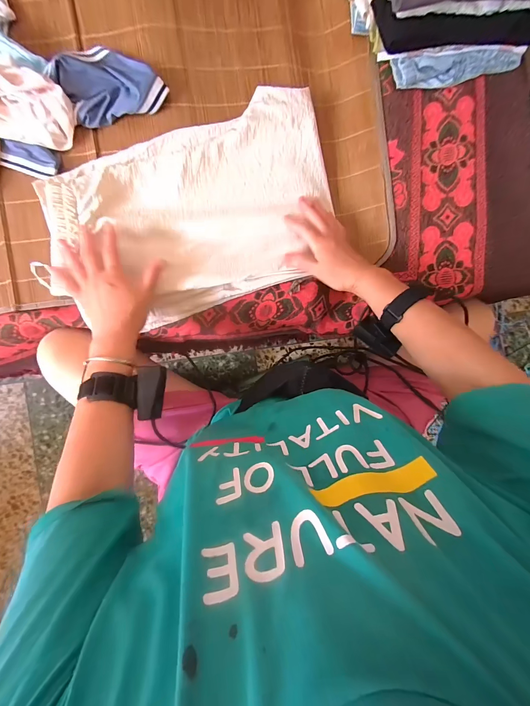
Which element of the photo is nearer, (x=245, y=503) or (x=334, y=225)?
(x=245, y=503)

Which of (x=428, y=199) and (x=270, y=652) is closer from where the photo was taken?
(x=270, y=652)

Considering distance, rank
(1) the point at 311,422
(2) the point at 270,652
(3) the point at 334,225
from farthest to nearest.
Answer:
1. (3) the point at 334,225
2. (1) the point at 311,422
3. (2) the point at 270,652

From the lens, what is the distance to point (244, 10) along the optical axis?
48.2 cm

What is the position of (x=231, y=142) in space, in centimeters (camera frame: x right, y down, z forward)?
(-5.4, -33.7, 46.1)

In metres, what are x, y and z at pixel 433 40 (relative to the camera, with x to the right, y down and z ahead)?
(0.256, -0.476, 0.439)

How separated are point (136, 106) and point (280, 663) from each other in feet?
2.118

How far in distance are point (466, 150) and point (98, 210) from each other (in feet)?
1.957

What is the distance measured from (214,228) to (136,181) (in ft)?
0.455

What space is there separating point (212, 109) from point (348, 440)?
1.827 ft

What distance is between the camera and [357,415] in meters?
0.293

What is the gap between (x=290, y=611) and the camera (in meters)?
0.146

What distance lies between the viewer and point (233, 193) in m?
0.474

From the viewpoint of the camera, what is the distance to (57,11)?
45.6 cm

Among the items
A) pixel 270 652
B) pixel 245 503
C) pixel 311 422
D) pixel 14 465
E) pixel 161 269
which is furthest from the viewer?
pixel 14 465

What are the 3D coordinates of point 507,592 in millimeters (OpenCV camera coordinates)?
(117, 115, 139)

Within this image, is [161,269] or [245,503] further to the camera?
[161,269]

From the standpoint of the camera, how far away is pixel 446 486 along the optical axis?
0.198 m

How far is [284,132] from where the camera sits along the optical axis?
47.4cm

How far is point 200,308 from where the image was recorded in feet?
1.572

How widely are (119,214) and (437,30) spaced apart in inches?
21.70

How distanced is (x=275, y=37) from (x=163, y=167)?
29.8 cm

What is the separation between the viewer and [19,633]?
187mm
